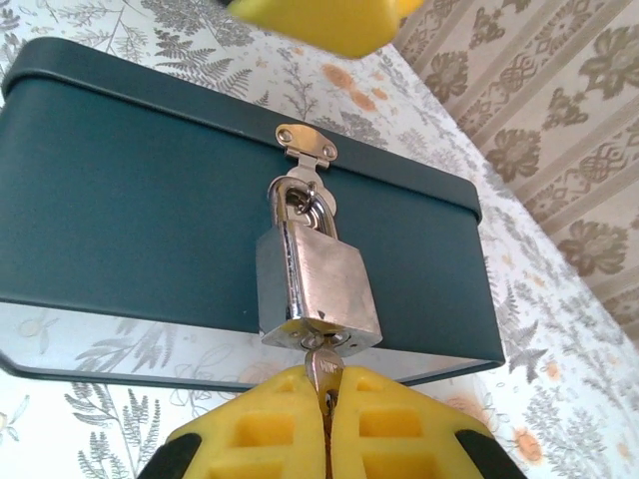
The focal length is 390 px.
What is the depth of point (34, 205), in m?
0.09
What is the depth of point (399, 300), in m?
0.12
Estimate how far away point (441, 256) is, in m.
0.14
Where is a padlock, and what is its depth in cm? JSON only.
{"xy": [314, 286], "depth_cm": 8.4}
